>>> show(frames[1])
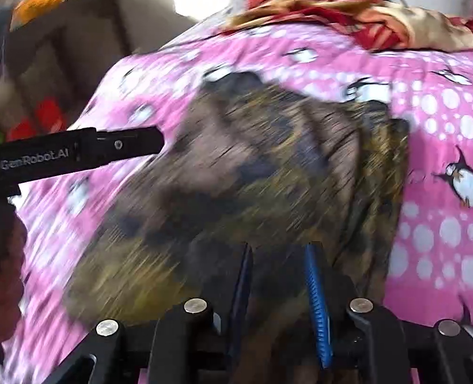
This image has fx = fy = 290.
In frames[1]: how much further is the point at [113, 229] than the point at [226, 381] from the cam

The point at [113, 229] is farther by 10.2 cm.

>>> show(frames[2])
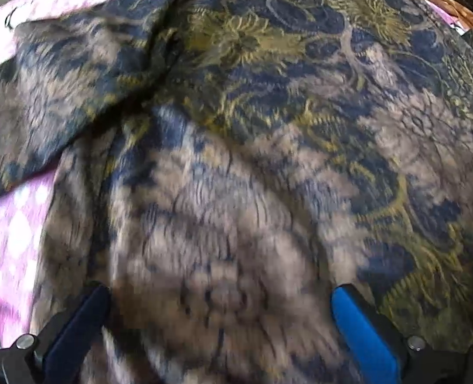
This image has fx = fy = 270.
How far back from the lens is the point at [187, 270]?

I'd say 10.7 cm.

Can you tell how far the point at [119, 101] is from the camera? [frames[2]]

12.1 cm or so.

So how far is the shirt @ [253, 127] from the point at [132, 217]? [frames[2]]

That's roughly 8.0 cm.

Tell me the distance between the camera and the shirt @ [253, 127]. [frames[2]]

It's 14.5 cm away.

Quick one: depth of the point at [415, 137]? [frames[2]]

I'd say 15.5 cm.

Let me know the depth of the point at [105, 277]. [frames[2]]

10.1 cm or so.

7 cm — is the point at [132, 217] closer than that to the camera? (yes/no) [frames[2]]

no

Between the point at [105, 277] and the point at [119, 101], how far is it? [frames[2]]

My estimate is 8.6 cm.

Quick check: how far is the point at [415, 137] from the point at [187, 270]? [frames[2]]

Looks like 17.1 cm.

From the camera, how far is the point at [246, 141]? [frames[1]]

Roughly 26.0 cm.

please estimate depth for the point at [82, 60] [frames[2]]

About 12.2 cm.

